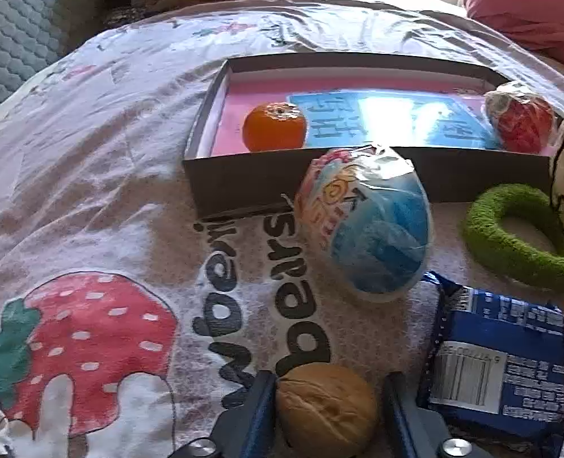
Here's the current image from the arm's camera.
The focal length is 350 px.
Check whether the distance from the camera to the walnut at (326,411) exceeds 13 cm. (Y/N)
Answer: N
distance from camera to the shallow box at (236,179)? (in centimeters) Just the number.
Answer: 18.0
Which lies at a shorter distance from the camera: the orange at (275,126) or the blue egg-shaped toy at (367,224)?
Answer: blue egg-shaped toy
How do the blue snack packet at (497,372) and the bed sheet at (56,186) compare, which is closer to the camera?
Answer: blue snack packet
